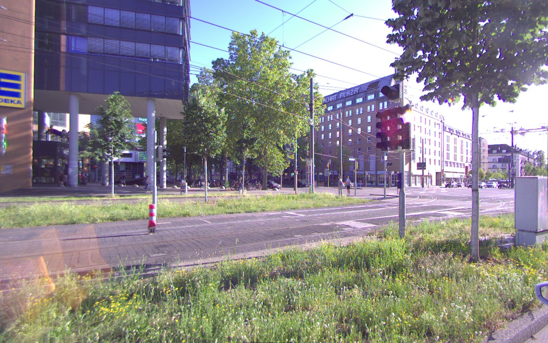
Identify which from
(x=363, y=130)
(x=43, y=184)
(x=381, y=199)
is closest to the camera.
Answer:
(x=381, y=199)

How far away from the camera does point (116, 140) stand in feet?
75.8

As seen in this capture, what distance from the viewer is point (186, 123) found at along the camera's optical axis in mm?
15142

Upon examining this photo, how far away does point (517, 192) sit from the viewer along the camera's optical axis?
5927mm

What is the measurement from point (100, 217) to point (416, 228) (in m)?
11.0

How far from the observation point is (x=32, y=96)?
103 feet

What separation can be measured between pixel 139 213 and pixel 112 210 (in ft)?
3.13

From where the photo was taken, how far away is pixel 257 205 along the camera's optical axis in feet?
51.1

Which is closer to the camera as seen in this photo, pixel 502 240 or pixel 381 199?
pixel 502 240

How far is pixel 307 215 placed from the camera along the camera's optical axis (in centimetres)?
1171

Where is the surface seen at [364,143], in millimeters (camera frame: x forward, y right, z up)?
(79076, 24982, 8150)

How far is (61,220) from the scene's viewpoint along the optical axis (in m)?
9.86

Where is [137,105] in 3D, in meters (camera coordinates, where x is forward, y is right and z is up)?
(35.36, -17.41, 8.17)

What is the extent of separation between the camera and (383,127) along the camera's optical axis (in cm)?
766

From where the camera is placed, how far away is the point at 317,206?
51.1 ft

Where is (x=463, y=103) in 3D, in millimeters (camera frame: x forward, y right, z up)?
(5183, 3467, 1243)

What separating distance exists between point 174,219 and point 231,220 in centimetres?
219

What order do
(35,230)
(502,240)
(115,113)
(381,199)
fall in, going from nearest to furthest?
(502,240)
(35,230)
(381,199)
(115,113)

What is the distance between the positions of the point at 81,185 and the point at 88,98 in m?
9.82

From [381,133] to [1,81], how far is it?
3186 centimetres

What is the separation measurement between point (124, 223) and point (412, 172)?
3107 inches

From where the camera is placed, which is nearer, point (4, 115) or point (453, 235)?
point (453, 235)
